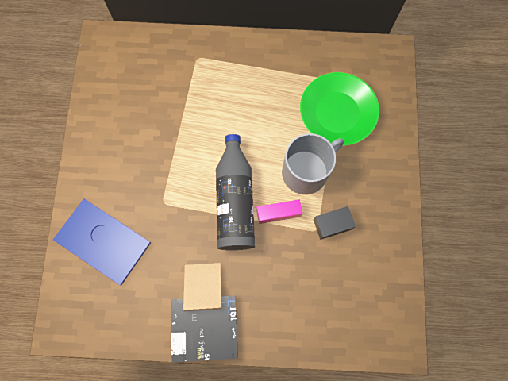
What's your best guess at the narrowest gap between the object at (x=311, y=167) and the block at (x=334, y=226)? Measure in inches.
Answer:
2 inches.
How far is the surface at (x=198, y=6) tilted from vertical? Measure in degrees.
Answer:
0 deg.
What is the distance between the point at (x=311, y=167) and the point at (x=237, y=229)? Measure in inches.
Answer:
8 inches.
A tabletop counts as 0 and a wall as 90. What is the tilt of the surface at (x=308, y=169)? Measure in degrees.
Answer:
0 deg.
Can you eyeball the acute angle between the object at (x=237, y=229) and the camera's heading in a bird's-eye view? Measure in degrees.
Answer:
4 deg.
